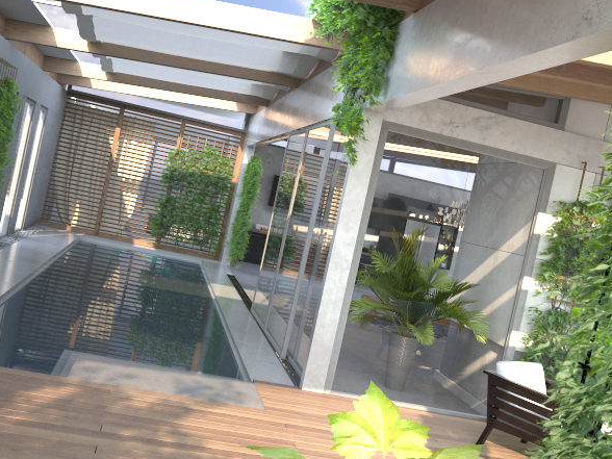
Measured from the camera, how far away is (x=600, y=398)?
3.18 metres

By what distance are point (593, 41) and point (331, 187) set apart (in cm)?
600

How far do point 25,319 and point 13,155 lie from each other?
650 centimetres

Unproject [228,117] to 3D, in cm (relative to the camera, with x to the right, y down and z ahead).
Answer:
(-180, -263, 2188)

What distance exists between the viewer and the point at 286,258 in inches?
452

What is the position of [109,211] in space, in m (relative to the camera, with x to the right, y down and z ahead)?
(-4.60, -0.41, 22.20)

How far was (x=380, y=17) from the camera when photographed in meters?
7.89

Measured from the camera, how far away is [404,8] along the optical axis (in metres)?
7.35

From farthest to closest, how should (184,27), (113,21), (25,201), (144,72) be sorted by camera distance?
(25,201) > (144,72) > (113,21) > (184,27)

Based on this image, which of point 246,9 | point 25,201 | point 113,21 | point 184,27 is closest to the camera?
point 246,9

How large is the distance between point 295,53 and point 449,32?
6.23 meters

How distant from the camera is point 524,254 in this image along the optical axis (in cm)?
903

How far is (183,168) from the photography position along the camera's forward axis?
21602 mm

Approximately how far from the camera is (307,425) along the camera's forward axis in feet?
24.2

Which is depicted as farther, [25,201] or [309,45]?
[25,201]

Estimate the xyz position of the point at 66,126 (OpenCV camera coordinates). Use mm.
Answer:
(-5528, -2383, 21939)

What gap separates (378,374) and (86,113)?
14812 mm

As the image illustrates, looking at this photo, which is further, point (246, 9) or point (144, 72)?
point (144, 72)

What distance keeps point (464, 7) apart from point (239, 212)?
14.6 m

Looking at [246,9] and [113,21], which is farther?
[113,21]

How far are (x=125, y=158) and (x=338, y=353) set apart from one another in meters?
14.5

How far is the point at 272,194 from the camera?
23.5m

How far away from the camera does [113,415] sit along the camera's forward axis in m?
6.51
